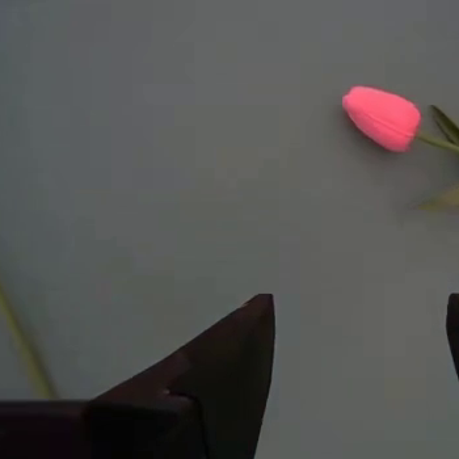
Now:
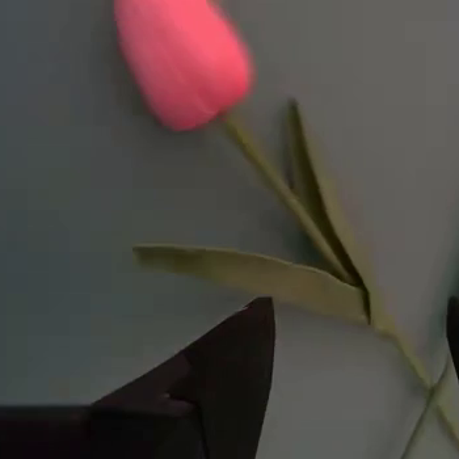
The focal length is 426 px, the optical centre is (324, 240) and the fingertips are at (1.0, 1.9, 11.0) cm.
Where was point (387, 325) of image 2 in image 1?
out of view
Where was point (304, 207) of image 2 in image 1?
out of view
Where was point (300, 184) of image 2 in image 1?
[455, 137]
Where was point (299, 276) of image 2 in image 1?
out of view
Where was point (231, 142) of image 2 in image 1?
[423, 142]
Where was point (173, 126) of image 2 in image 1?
[397, 150]
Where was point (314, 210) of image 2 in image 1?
out of view
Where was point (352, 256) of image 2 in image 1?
out of view
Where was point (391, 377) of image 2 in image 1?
out of view
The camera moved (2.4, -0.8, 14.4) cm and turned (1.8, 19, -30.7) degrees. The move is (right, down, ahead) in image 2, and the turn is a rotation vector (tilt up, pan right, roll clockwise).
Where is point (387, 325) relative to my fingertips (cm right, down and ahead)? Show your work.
Same point in image 1: out of view, so can't triangulate
Depth ~ 18.0 cm
Right of the camera = (x - centre x) * depth / focal length = (387 - 324) * 18.0 / 426 = 2.7 cm
Down from the camera = (y - centre y) * depth / focal length = (325 - 240) * 18.0 / 426 = 3.6 cm
Offset = (right, down, depth) - fingertips = (2.7, 3.6, 18.0) - (1.0, 1.9, 11.0) = (1.7, 1.7, 7.0) cm
Would closing now pinch that exact spot? no
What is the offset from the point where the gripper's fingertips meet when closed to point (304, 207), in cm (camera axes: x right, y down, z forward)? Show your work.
Same point in image 1: out of view, so can't triangulate
Depth ~ 14.9 cm
Right of the camera = (x - centre x) * depth / focal length = (304 - 324) * 14.9 / 426 = -0.7 cm
Down from the camera = (y - centre y) * depth / focal length = (207 - 240) * 14.9 / 426 = -1.2 cm
Offset = (right, down, depth) - fingertips = (-0.7, -1.2, 14.9) - (1.0, 1.9, 11.0) = (-1.7, -3.1, 3.9) cm
Would closing now pinch that exact spot? no
